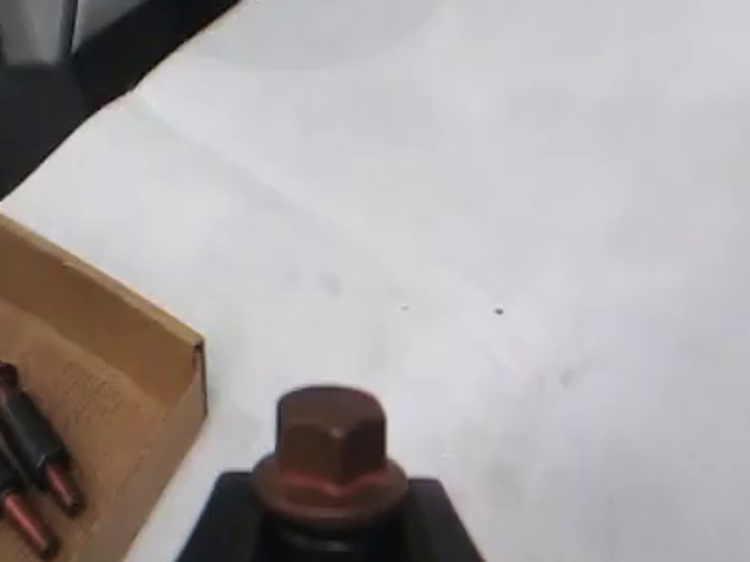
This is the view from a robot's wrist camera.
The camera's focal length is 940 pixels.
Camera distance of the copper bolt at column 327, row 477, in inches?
4.1 in from the camera.
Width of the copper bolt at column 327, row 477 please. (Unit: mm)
15 mm or so.
